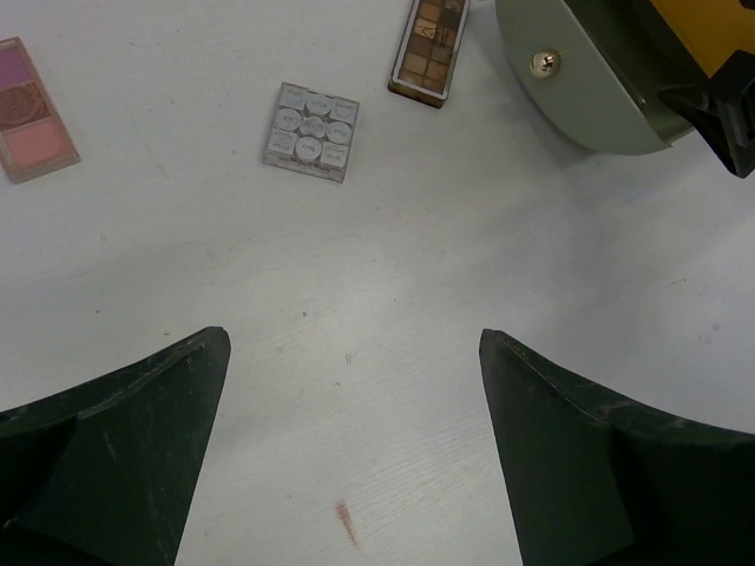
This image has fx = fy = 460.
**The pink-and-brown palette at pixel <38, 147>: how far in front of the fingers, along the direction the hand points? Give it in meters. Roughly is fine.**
0.20 m or so.

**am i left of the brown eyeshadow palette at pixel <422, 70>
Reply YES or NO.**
YES

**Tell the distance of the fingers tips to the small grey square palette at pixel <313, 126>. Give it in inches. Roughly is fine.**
Approximately 10 in.

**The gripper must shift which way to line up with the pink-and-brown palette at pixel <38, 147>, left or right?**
Going by the photo, left.

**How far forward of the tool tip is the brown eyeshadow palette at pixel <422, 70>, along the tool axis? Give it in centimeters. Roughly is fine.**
32 cm along the approach axis.

